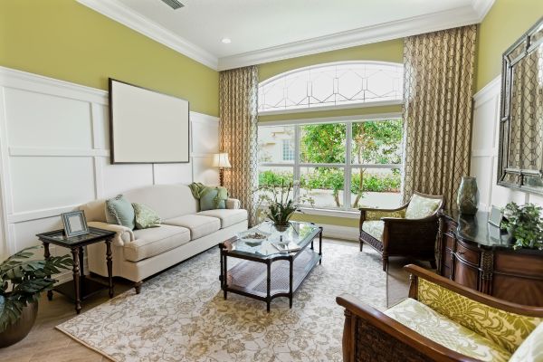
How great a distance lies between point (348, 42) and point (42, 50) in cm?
387

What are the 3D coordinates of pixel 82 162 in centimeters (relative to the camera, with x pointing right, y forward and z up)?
(-218, 301, 21)

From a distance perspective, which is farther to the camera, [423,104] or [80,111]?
[423,104]

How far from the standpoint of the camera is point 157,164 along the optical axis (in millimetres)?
3959

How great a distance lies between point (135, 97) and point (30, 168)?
150 centimetres

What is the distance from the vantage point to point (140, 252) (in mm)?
2588

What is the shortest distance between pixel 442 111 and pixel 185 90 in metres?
3.92

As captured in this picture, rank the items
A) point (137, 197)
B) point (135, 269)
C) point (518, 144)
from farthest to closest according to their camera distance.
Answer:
point (137, 197) → point (135, 269) → point (518, 144)

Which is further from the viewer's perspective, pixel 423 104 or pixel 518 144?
pixel 423 104

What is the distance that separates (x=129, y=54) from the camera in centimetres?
349

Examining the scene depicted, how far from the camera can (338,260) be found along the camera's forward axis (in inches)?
137

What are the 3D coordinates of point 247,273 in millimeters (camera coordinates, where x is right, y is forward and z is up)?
(-262, 2848, -1013)

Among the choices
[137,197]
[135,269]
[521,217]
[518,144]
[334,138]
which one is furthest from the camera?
[334,138]

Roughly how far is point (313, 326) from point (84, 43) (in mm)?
3798

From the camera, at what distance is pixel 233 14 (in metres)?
3.39

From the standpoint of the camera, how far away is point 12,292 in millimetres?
1895

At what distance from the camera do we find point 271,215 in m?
2.94

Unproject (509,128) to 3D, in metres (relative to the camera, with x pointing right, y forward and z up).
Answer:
(2.06, 2.25, 0.45)

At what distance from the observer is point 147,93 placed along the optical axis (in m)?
3.73

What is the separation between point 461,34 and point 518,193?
2415 mm

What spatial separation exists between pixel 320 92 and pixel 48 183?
401cm

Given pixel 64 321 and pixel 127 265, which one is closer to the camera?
pixel 64 321

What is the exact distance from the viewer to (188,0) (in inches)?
122
